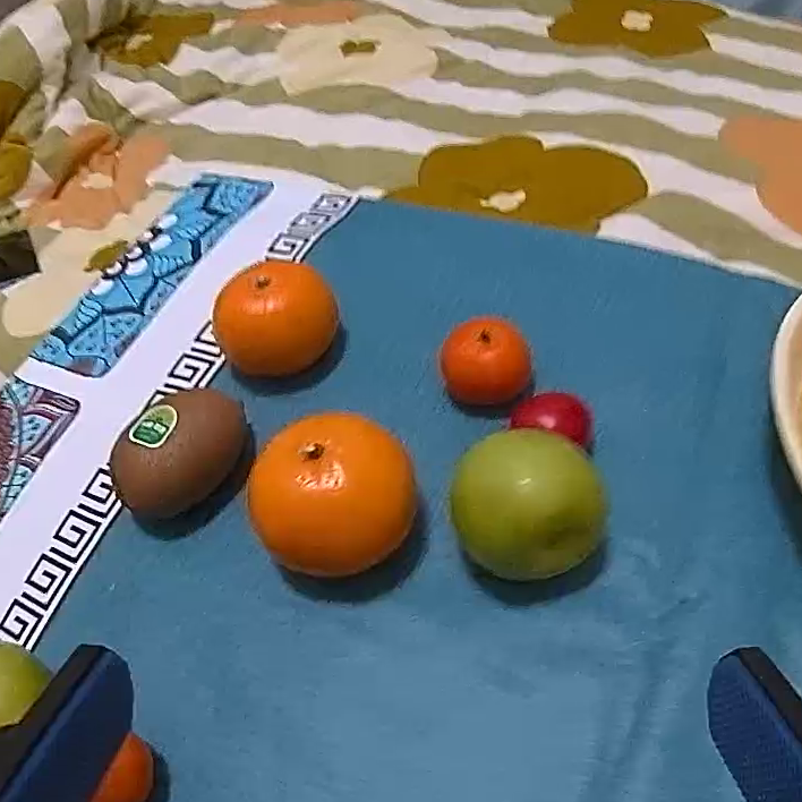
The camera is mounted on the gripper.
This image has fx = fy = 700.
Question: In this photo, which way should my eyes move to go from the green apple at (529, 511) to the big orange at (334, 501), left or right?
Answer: left

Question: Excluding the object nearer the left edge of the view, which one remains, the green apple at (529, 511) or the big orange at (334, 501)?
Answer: the green apple

